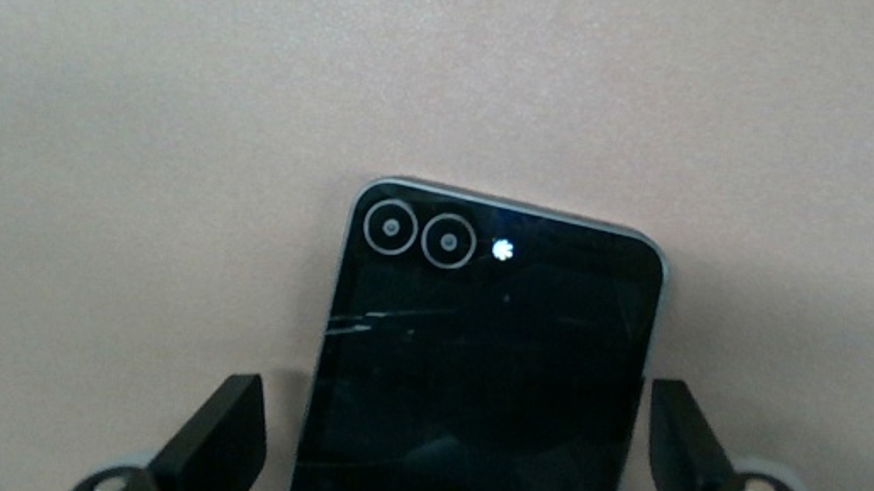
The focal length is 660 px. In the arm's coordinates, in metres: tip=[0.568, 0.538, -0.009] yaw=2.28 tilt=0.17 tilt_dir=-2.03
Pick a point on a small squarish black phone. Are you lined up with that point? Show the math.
Small squarish black phone: at (477, 376)
Going straight down, the gripper lands at: (463, 394)
Error right in the image: about 0.005 m
Error up in the image: about 0.007 m
Image right, in the arm's axes = (cos(yaw), sin(yaw)) = (cos(2.28), sin(2.28)) = (-0.651, 0.759)
Image up, in the arm's axes = (-sin(yaw), cos(yaw)) = (-0.759, -0.651)
Move = error right * image right + error up * image up = 0.005 * (-0.651, 0.759) + 0.007 * (-0.759, -0.651) = (-0.009, -0.001) m
Target = tip + move = (0.568, 0.538) + (-0.009, -0.001) = (0.559, 0.537) m
Distance to move = sqrt((-0.009)^2 + (-0.001)^2) = 0.009 m
Lined up (within 0.02 m)? 0.009 < 0.02, so yes
